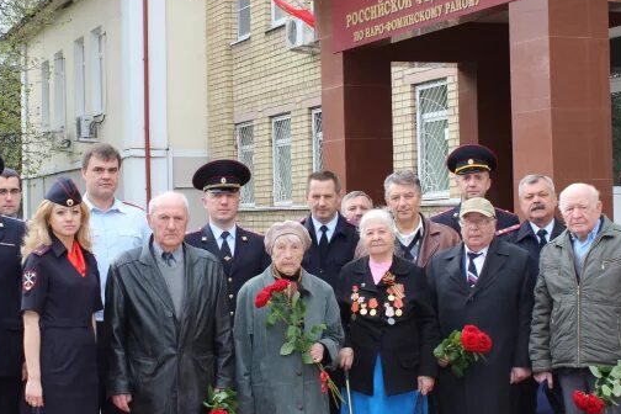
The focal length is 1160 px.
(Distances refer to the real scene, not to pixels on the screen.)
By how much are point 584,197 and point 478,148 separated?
1.11 meters

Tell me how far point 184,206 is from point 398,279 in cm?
114

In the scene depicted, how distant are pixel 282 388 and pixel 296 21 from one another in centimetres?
1138

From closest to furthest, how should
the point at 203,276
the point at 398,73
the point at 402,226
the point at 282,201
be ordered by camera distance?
the point at 203,276 < the point at 402,226 < the point at 398,73 < the point at 282,201

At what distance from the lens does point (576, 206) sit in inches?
225

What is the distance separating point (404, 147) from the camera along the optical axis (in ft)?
49.7

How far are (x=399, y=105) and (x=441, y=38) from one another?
12.9 feet

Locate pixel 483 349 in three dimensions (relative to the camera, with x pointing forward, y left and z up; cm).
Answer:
(555, -82, -67)

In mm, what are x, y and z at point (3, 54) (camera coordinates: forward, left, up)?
(20659, 5569, 2759)

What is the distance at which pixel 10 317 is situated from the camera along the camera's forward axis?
558 centimetres

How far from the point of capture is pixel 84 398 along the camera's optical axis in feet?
17.4

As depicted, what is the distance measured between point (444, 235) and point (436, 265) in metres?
0.45

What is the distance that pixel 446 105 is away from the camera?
14357mm

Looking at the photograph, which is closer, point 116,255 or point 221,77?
point 116,255

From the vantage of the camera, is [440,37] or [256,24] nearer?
[440,37]

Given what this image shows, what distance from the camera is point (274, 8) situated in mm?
19330

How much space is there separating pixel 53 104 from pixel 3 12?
815 cm

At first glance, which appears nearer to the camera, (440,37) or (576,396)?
(576,396)

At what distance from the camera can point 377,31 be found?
33.5 feet

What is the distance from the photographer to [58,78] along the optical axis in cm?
2782

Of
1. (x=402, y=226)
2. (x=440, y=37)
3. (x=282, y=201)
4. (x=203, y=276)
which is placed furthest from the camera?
(x=282, y=201)

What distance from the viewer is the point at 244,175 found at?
636cm

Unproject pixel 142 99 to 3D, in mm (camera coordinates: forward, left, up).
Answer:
(22011, 3222, 2067)
